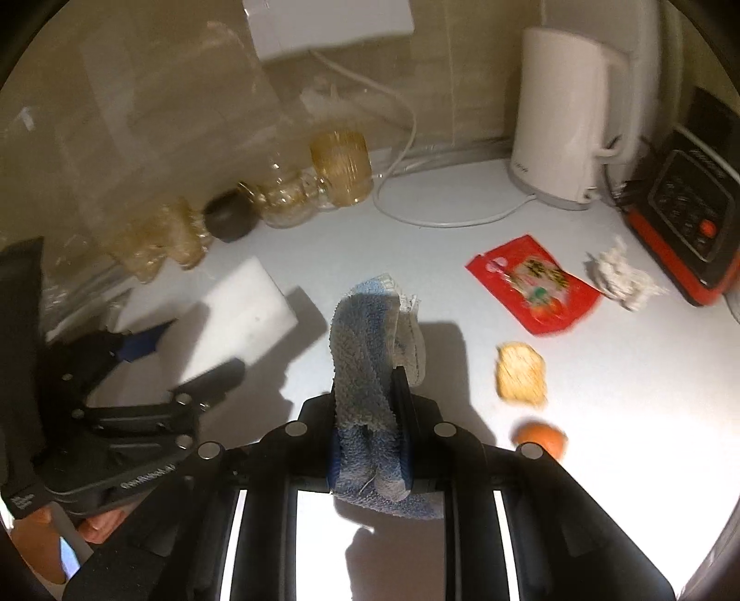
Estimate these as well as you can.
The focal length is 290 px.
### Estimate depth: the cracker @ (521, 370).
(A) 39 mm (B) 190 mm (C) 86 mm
B

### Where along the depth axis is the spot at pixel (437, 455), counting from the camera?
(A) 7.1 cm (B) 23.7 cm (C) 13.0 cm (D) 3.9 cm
A

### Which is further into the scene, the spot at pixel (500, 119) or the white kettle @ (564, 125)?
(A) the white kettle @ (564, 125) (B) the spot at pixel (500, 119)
B

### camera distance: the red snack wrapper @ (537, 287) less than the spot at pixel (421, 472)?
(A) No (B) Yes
A

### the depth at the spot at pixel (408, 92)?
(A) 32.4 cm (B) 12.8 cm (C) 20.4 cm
A

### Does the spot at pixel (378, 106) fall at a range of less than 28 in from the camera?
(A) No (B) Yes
B

